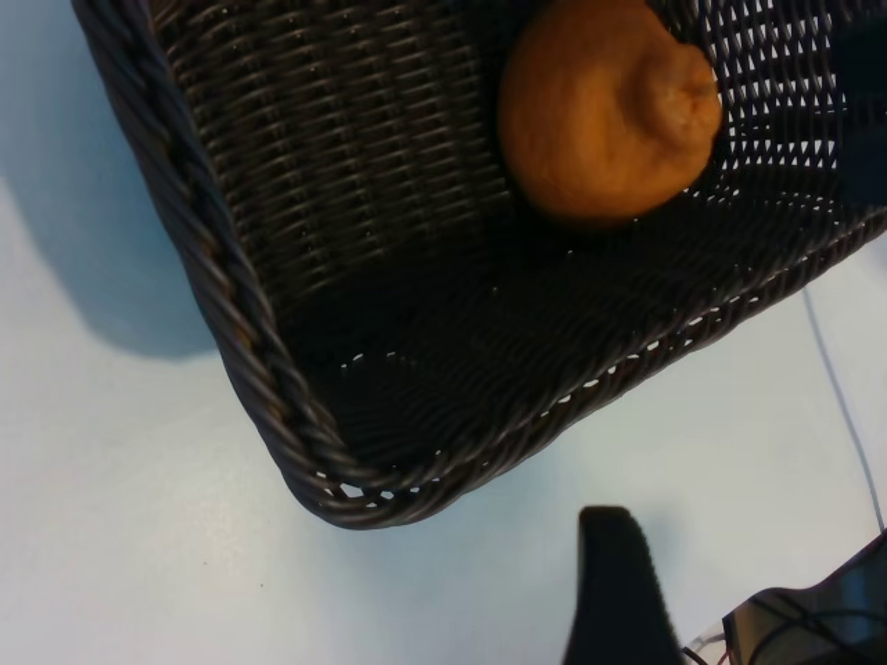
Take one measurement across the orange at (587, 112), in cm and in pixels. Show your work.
True size ~ 9.4 cm
Opposite edges: (498, 112), (721, 112)
Apparent size = 721 - 498 = 223 px
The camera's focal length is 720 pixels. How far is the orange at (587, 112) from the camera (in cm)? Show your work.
Distance = focal length * true size / apparent size = 720 * 9.4 / 223 = 30.3 cm
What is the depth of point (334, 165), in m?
0.293
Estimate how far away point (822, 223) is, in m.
0.318
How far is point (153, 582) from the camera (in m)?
0.281
